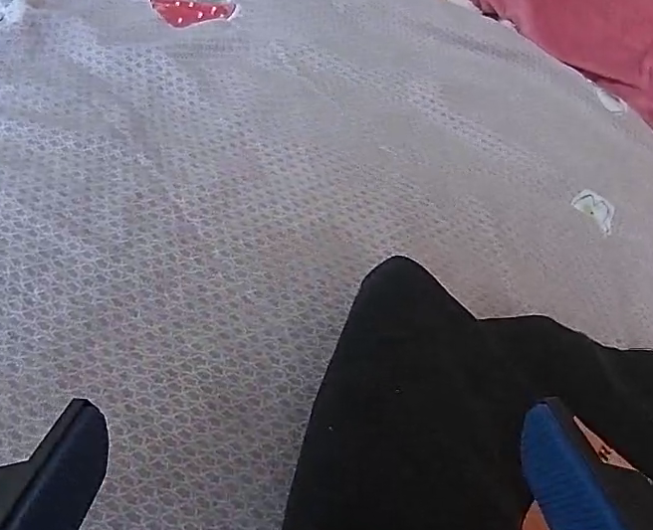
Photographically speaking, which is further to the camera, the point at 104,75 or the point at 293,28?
the point at 293,28

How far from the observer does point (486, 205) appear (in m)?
0.301

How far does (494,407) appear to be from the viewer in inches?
7.43

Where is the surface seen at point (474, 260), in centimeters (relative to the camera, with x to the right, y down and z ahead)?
(6.7, -0.2, 27.2)

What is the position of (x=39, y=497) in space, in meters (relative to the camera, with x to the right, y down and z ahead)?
(-0.042, 0.035, 0.079)

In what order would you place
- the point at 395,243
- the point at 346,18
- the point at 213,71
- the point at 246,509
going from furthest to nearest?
the point at 346,18 → the point at 213,71 → the point at 395,243 → the point at 246,509

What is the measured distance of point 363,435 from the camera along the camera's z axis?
6.31 inches

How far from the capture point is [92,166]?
22.4 cm

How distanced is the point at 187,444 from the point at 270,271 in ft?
0.254

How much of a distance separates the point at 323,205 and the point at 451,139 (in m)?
0.114

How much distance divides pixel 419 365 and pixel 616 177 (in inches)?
11.39

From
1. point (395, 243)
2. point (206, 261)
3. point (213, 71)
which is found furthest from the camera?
point (213, 71)

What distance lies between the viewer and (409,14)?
1.460 ft

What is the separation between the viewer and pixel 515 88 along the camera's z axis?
42.1 centimetres

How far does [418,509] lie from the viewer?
0.150 m

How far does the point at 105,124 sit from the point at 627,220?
12.21 inches

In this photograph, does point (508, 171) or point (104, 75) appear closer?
point (104, 75)

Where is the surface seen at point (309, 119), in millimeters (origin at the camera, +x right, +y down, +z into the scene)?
(-8, -71, 295)

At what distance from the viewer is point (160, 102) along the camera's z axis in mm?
263

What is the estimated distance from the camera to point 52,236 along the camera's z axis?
0.196 metres

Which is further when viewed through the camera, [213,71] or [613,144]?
[613,144]

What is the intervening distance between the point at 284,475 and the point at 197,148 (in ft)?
0.470

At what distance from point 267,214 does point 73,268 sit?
81mm
